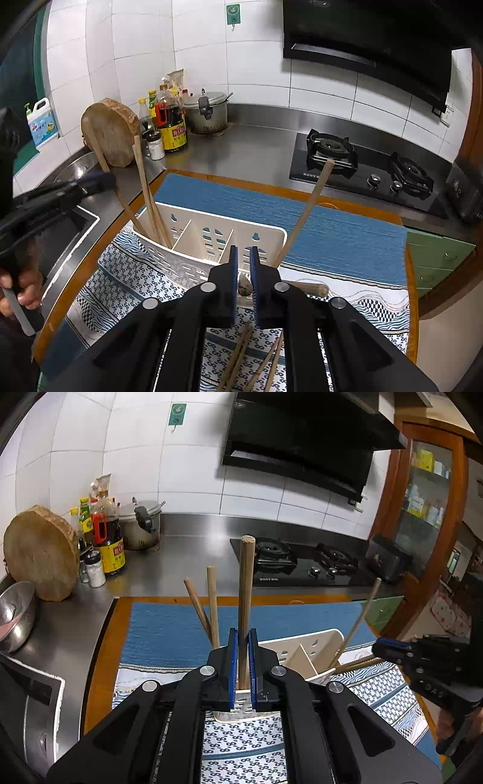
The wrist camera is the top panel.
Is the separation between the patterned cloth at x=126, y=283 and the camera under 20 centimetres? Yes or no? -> No
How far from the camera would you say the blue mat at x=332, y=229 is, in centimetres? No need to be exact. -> Close to 37 centimetres.
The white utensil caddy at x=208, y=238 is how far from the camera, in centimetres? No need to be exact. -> The camera is 26 centimetres from the white utensil caddy at x=208, y=238.
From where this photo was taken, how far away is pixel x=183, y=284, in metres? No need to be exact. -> Somewhere near 0.28 metres.
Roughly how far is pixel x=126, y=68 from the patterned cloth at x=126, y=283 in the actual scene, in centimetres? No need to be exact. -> Close to 84 centimetres.
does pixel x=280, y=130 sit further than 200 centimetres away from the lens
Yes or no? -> No
